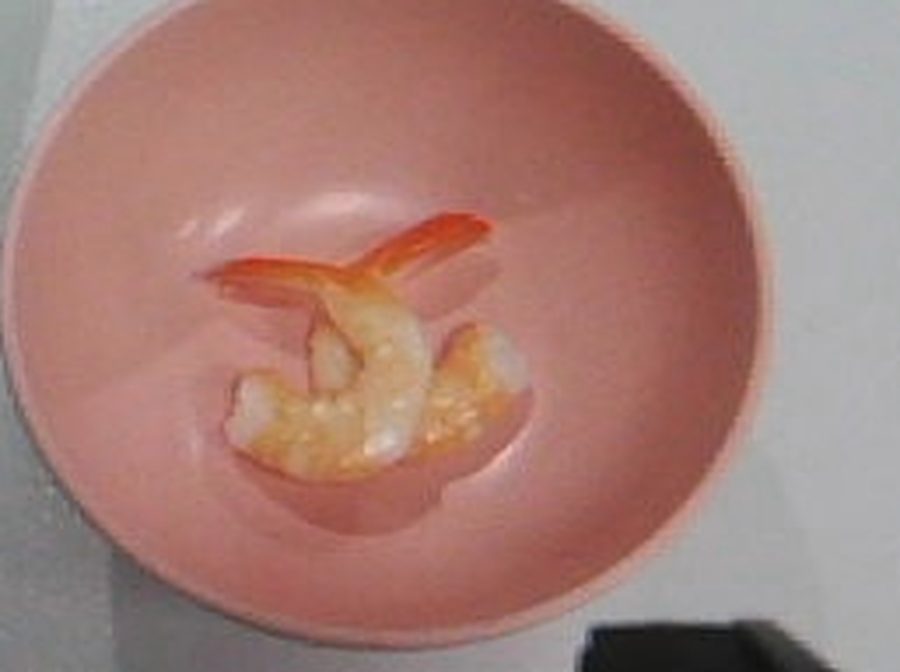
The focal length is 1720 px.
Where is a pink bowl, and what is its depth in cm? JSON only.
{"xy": [320, 103], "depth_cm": 35.0}
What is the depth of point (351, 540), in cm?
33.2
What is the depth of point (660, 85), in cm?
31.7
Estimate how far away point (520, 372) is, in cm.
34.0
